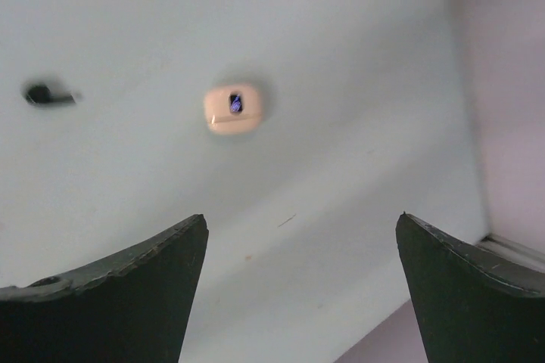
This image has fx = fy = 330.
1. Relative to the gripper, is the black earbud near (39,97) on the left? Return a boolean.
True
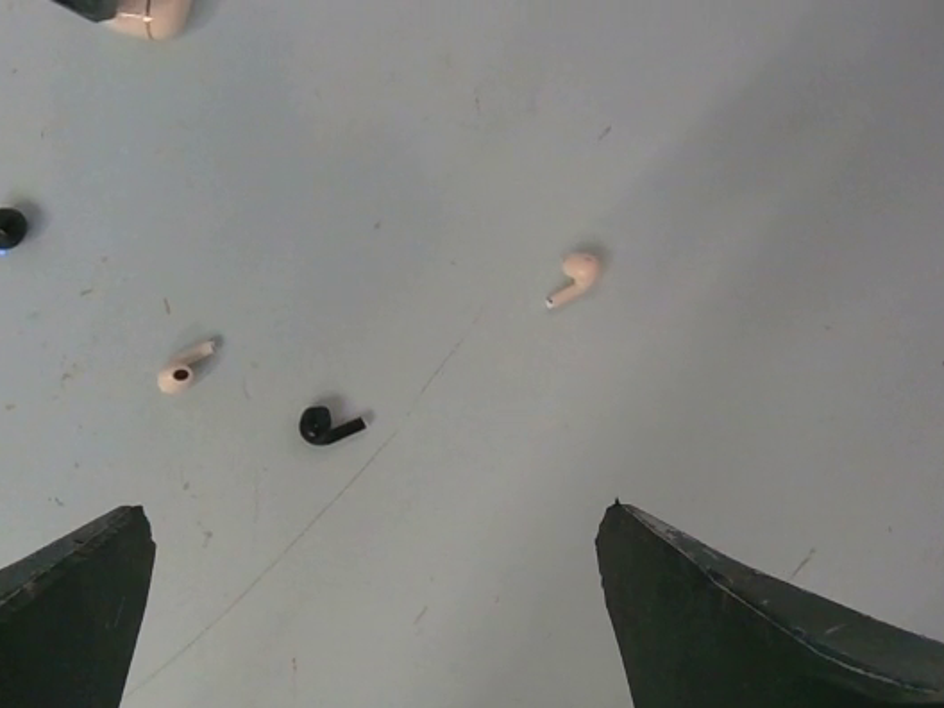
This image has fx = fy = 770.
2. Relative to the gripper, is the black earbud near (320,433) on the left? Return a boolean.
True
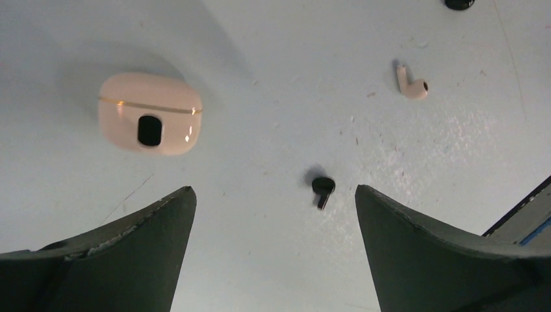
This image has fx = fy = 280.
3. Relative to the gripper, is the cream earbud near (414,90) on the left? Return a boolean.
False
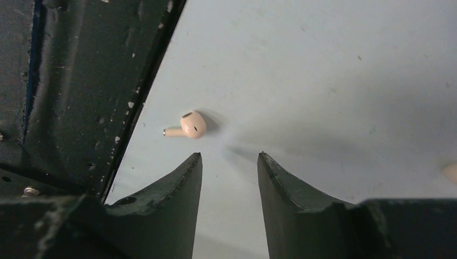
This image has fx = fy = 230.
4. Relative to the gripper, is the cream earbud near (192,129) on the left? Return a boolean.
True
